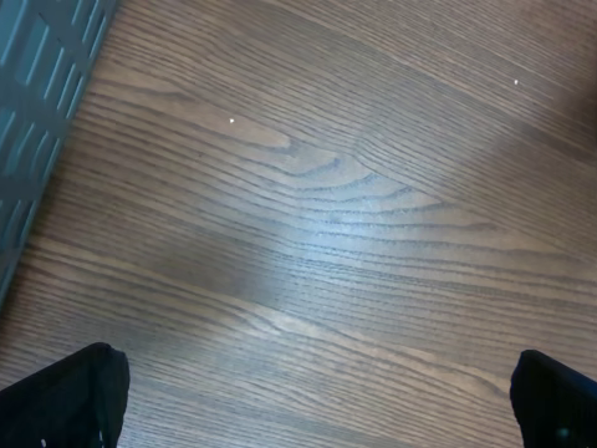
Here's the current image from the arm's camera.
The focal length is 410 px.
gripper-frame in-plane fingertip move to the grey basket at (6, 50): 10.4 centimetres left / 6.6 centimetres up
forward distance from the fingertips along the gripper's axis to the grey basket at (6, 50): 7.7 centimetres
